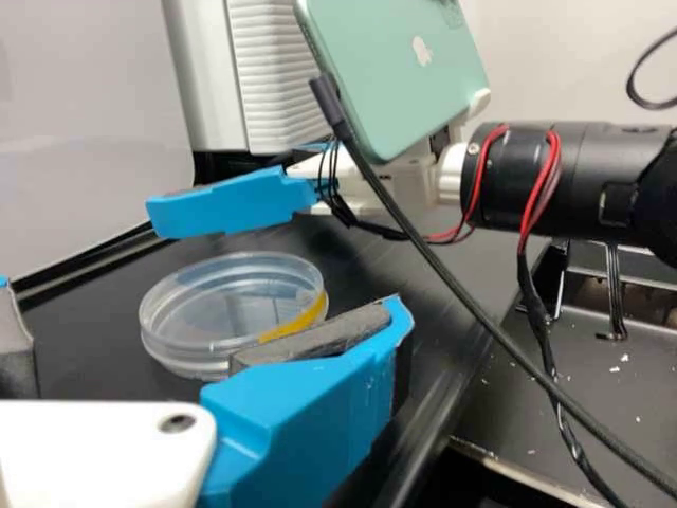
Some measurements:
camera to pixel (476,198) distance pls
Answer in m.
~0.221 m
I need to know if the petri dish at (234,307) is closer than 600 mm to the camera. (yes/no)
yes
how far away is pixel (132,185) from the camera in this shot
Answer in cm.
~37.0 cm
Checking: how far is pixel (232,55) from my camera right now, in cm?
~40.4 cm
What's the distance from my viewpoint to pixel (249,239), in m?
~0.357 m
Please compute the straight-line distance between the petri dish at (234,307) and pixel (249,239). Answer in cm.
~12.2 cm
